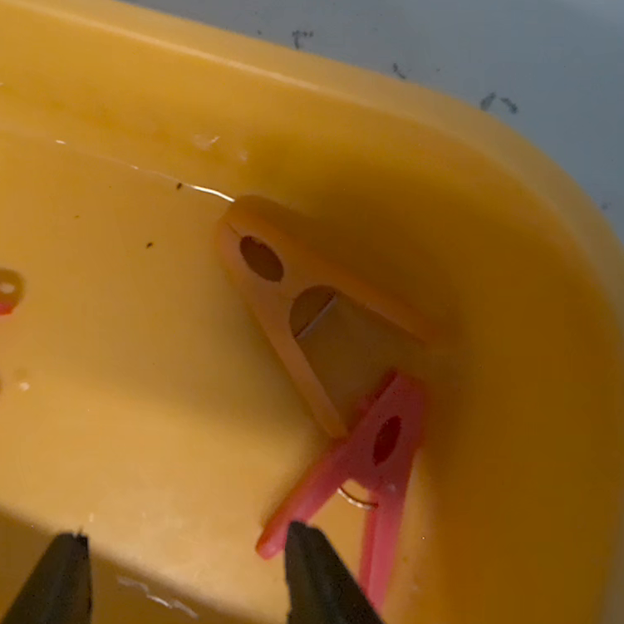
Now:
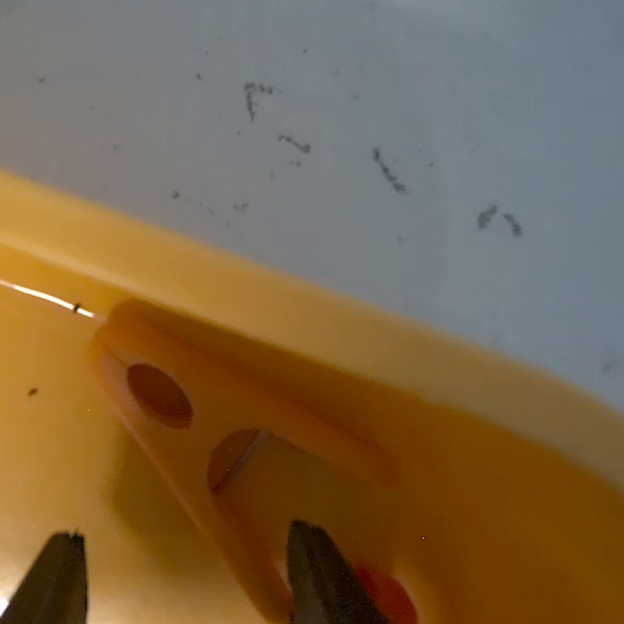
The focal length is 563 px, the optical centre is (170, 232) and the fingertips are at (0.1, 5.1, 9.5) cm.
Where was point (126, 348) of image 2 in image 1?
[241, 225]
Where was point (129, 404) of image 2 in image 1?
[238, 261]
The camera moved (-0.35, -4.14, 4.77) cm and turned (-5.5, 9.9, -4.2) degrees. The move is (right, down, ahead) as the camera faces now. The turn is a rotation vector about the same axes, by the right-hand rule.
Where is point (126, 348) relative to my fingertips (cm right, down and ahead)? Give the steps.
Same point in image 1: (241, 225)
Lens distortion: small
Without the rotation = (241, 225) rotated by (5.5, -9.9, 4.2) degrees = (146, 173)
Disparity in y = 173 - 348 = -175 px
Pixels from centre = 173 - 232 = -59 px
Depth = (focal length * move down - pixels from centre * move ahead) / disparity = (563 * (-4.14) - (-59) * 4.77) / (-175) = (-2330.82 - (-281.43)) / (-175) = -2049.39 / (-175) = 11.7 cm
Right of the camera = (x - centre x) * depth / focal length = (126 - 170) * 11.7 / 563 = -0.9 cm
Down from the camera = (y - centre y) * depth / focal length = (348 - 232) * 11.7 / 563 = 2.4 cm
From the fingertips = (right, down, depth) - fingertips = (-0.9, 2.4, 11.7) - (0.1, 5.1, 9.5) = (-1.0, -2.7, 2.2) cm
Between the fingers? no
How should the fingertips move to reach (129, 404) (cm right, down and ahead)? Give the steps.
Same point in image 1: (238, 261)
Lens distortion: small
Without the rotation = (238, 261) rotated by (5.5, -9.9, 4.2) degrees = (140, 208)
Disparity in y = 208 - 404 = -196 px
Pixels from centre = 208 - 232 = -24 px
Depth = (focal length * move down - pixels from centre * move ahead) / disparity = (563 * (-4.14) - (-24) * 4.77) / (-196) = (-2330.82 - (-114.48)) / (-196) = -2216.34 / (-196) = 11.3 cm
Right of the camera ~ -0.8 cm
Down from the camera ~ 3.2 cm
From the fingertips = (right, down, depth) - fingertips = (-0.8, 3.2, 11.3) - (0.1, 5.1, 9.5) = (-0.9, -1.9, 1.8) cm
Between the fingers? no
